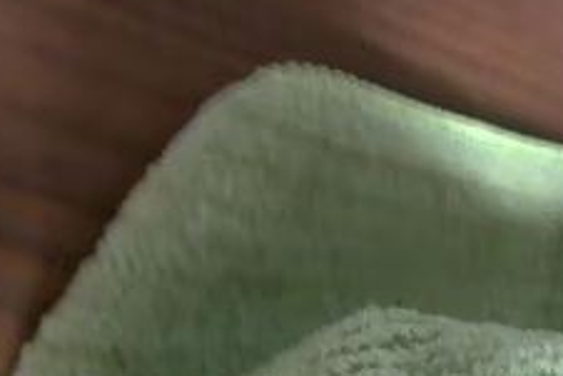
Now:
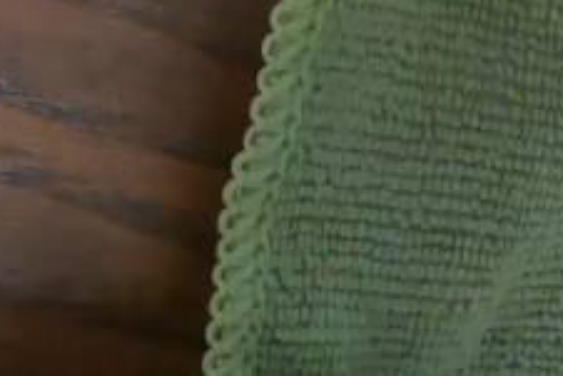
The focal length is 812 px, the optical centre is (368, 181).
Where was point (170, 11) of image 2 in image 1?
out of view
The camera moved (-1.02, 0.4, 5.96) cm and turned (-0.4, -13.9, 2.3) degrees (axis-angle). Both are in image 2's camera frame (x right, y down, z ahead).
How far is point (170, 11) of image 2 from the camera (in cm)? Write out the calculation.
Same point in image 1: out of view, so can't triangulate
Depth by eye: about 9.5 cm
